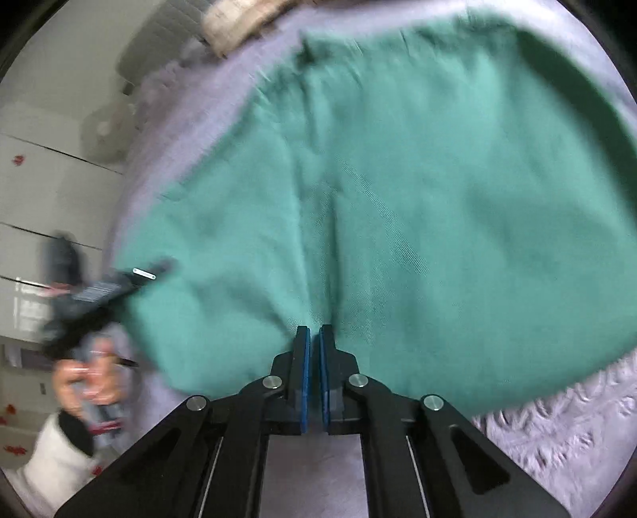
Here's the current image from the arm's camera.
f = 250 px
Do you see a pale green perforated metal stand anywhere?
No.
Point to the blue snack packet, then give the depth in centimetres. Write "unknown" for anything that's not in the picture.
unknown
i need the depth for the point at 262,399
7.1cm.
